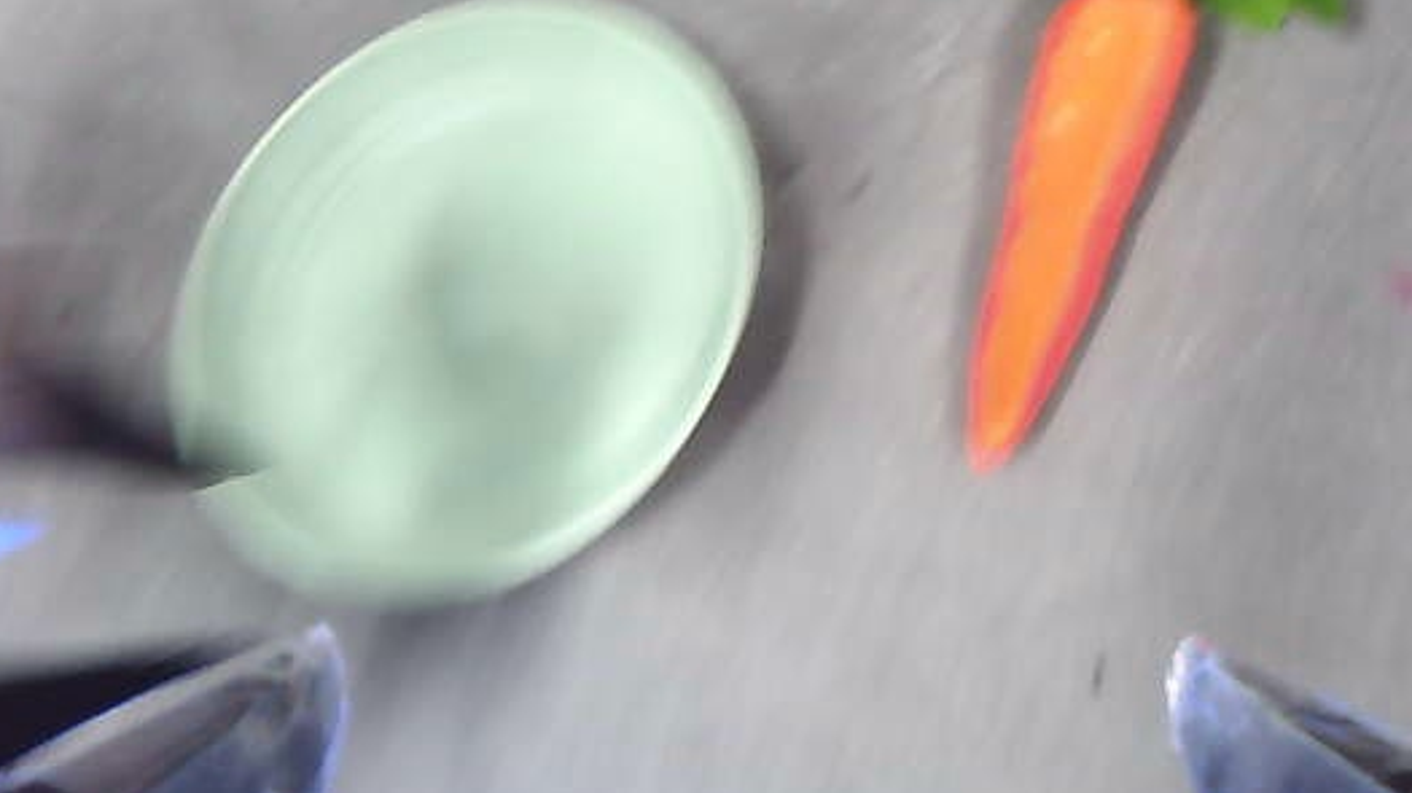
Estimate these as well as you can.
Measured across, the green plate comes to 8.9 inches.
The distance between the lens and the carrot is 13.3 inches.
